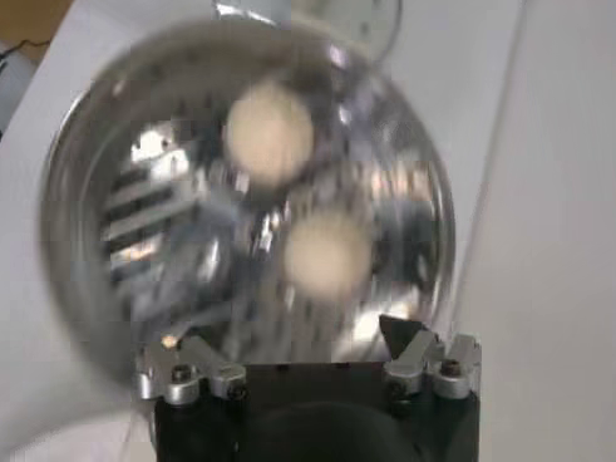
What's the camera's distance to the steel pot @ (246,201)? Answer: Roughly 355 millimetres from the viewpoint.
Distance from camera to the spot at pixel (488,311): does it exceed 1000 millimetres? (yes/no) Answer: no
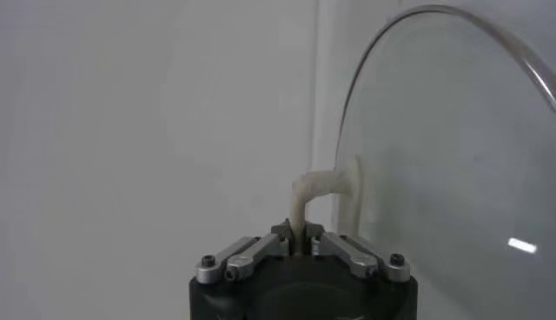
What's the camera's distance to the spot at pixel (176,64)? Answer: Roughly 483 millimetres from the viewpoint.
Distance from camera to the spot at pixel (257,166): does it exceed 1000 millimetres? (yes/no) Answer: no
